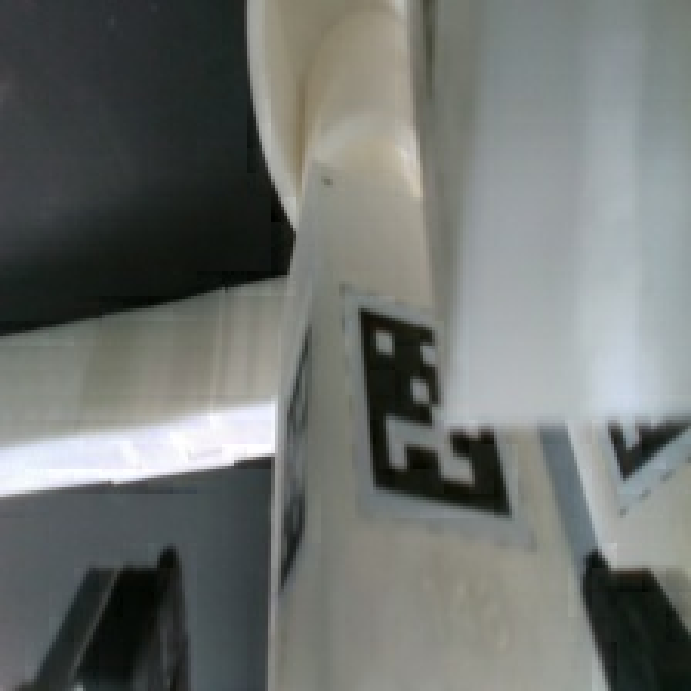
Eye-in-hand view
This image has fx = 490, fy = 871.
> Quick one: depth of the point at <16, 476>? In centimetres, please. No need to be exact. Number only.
19
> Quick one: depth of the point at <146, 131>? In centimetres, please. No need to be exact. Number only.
15
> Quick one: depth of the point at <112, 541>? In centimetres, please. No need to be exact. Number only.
29
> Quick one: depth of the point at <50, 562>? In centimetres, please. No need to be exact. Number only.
31
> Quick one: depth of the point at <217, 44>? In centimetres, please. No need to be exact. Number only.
14
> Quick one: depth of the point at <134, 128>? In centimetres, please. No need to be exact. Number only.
15
